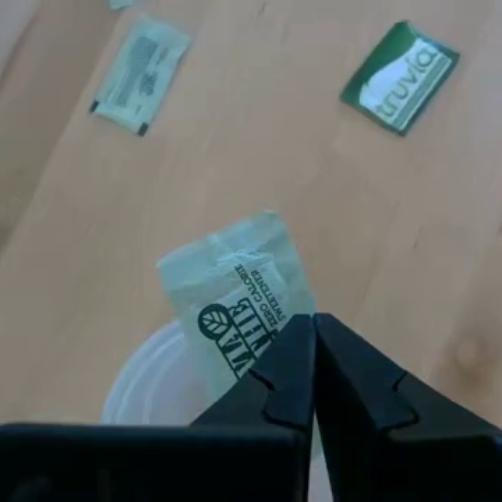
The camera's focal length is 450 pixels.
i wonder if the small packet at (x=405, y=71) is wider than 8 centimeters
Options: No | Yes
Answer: No
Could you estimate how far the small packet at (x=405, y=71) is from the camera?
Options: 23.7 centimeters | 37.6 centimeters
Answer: 23.7 centimeters
